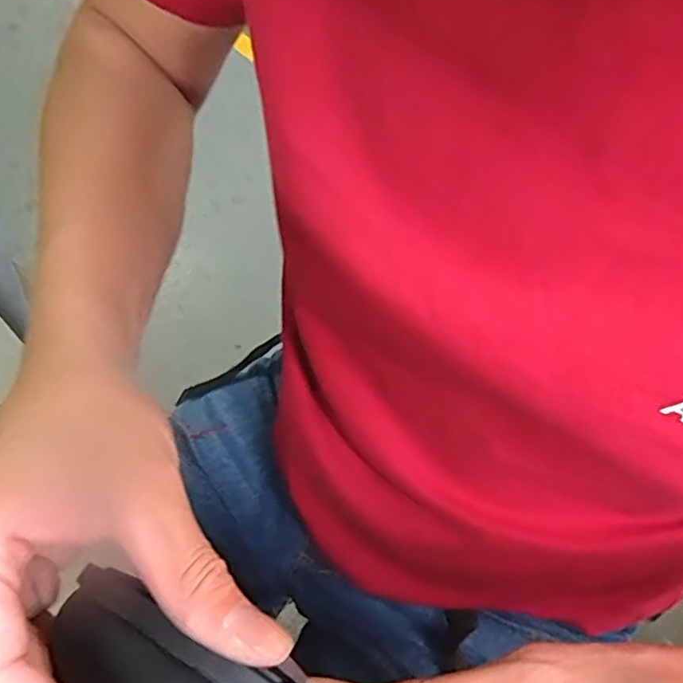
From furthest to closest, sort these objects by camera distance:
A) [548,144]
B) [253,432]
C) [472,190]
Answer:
[253,432]
[472,190]
[548,144]

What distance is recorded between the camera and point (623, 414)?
231mm

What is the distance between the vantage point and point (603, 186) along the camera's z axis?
0.200 m

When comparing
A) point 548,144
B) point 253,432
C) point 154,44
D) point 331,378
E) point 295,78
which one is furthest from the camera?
point 253,432

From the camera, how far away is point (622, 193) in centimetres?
19.8

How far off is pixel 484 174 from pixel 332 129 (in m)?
0.066

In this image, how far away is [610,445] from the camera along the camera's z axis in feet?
0.810

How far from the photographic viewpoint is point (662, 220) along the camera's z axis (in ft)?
0.639

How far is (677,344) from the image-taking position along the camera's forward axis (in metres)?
0.207

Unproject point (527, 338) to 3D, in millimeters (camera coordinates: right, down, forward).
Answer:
(66, 0, 232)

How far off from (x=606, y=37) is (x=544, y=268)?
0.068 metres

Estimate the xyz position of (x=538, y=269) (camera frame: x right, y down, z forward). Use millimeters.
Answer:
(65, -23, 222)

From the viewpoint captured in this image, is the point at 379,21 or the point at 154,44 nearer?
the point at 379,21

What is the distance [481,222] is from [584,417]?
0.082 meters

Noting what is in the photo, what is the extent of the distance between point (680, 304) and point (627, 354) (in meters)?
0.022

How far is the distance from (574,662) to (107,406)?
0.163 m

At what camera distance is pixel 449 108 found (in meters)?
0.218

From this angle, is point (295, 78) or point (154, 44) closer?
point (295, 78)

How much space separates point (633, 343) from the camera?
0.214 meters

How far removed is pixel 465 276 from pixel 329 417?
13.1 centimetres

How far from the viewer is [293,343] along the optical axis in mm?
346

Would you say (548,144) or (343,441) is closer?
(548,144)

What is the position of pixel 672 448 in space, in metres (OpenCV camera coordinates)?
(0.118, 0.039, 0.234)
